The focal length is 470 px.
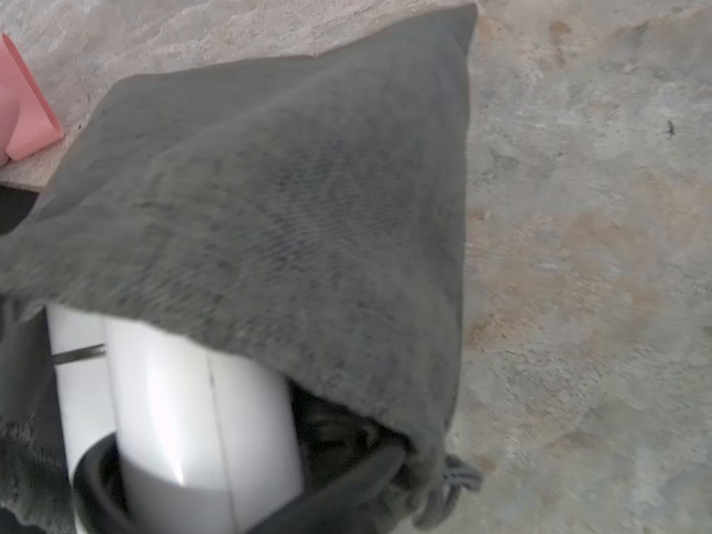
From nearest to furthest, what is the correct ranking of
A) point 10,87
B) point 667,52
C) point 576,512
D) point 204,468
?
1. point 204,468
2. point 576,512
3. point 10,87
4. point 667,52

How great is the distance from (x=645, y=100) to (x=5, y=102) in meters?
0.399

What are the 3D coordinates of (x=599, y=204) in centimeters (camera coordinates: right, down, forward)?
(12.7, -3.1, 29.3)

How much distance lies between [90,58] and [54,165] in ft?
0.306

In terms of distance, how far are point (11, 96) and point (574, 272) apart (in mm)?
365

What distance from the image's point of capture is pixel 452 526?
24.0 centimetres

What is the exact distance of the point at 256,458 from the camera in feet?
0.234

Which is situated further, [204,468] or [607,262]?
[607,262]

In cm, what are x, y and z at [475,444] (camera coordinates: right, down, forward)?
(5.6, 8.3, 25.2)

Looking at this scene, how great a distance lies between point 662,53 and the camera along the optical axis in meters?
0.325

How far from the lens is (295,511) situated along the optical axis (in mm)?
70

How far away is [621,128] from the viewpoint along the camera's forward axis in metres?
0.309

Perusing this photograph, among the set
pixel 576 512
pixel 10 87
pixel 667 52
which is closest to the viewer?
pixel 576 512

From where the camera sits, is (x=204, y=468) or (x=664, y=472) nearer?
(x=204, y=468)

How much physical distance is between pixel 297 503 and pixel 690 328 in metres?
0.261

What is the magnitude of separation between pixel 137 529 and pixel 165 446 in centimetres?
1.1

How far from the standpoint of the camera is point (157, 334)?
0.228 ft

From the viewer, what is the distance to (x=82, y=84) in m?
0.331

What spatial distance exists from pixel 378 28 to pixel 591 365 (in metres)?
0.236

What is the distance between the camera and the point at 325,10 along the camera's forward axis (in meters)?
0.345

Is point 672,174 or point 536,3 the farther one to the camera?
point 536,3

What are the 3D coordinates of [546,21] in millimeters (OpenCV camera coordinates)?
(114, -145, 336)

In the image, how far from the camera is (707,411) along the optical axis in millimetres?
259
